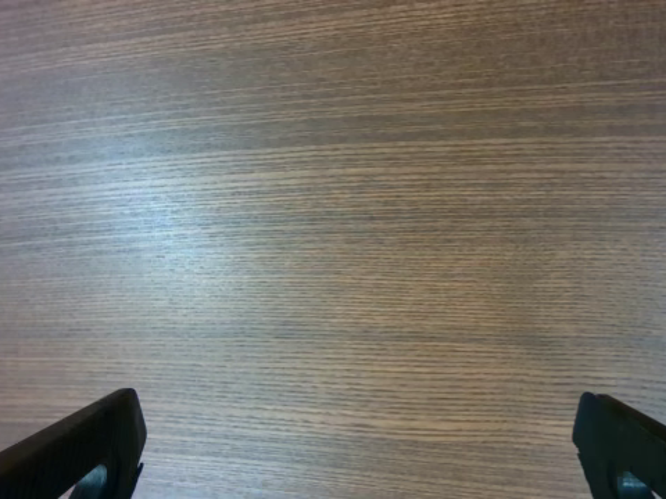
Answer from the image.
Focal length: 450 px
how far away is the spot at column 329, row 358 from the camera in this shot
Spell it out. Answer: nine inches
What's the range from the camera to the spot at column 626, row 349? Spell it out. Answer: eight inches
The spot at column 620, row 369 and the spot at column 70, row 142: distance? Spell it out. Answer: twelve inches
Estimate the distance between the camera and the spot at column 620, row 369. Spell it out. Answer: eight inches
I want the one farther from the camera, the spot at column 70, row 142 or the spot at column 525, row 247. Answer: the spot at column 70, row 142
